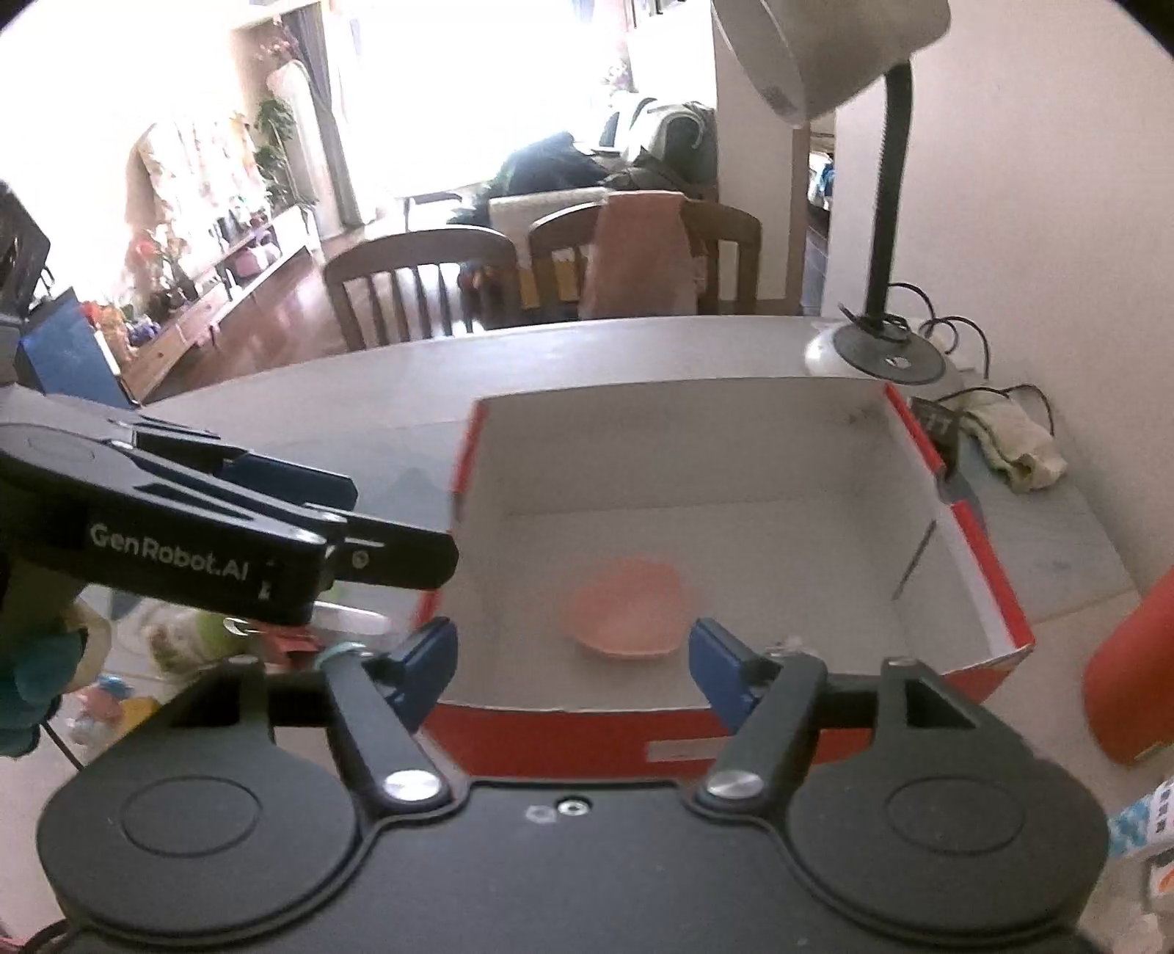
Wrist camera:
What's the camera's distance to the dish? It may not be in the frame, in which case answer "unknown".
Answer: In camera coordinates, the dish has a depth of 13 inches.
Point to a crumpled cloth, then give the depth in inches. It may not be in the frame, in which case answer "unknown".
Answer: <1021, 448>, 15 inches
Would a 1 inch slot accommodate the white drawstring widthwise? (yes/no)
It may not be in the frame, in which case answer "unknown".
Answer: unknown
